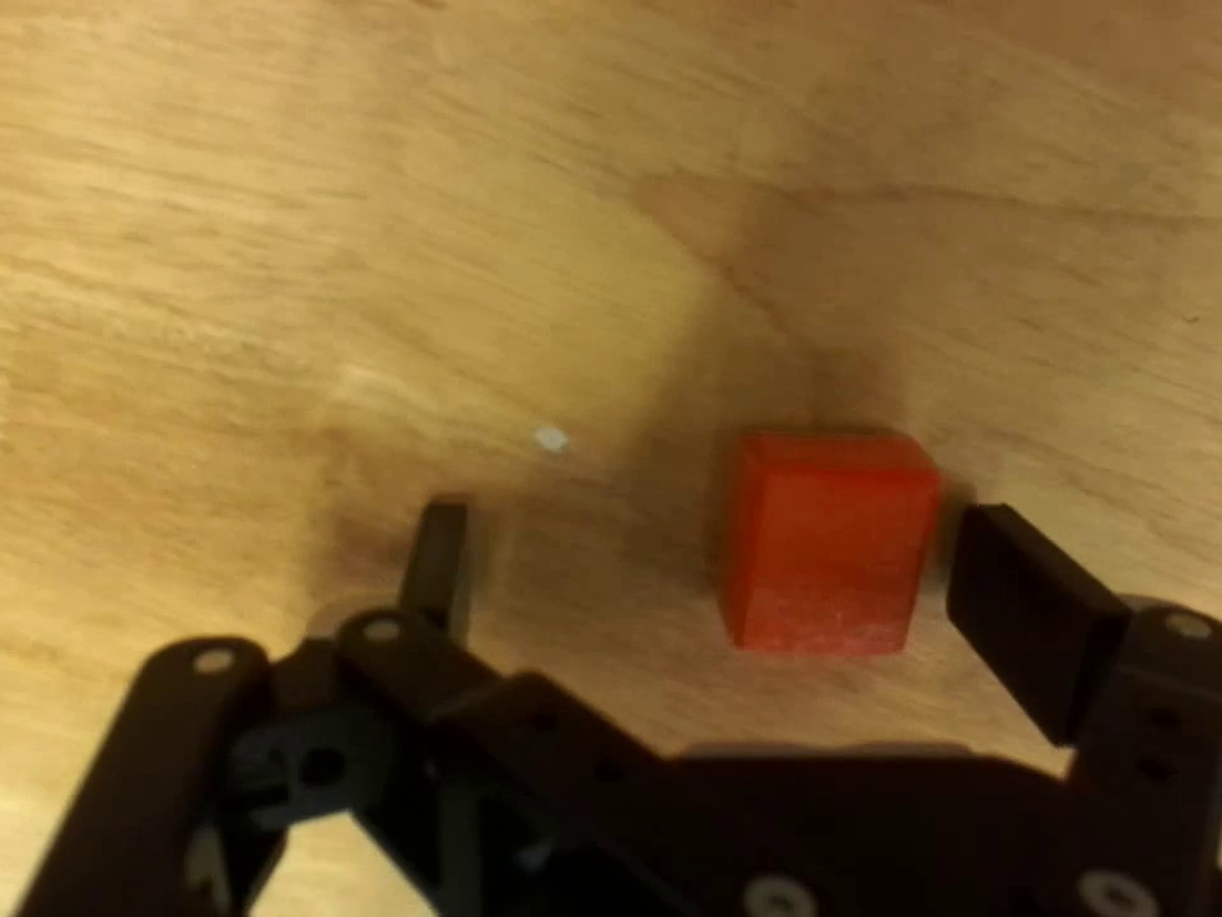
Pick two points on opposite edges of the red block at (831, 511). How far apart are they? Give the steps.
Actual span ~ 3.5 cm
Endpoints: (830, 654), (832, 432)
Span in pixels = sqrt((832 - 830)**2 + (654 - 432)**2) = 222 px
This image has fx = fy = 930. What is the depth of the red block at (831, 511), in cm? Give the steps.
Depth = focal length * actual span / span in pixels = 930 * 3.5 / 222 = 14.7 cm
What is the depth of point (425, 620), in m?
0.121
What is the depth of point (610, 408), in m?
0.152
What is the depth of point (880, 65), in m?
0.132
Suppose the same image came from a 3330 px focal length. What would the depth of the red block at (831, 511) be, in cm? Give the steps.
Depth = focal length * actual span / span in pixels = 3330 * 3.5 / 222 = 52.5 cm
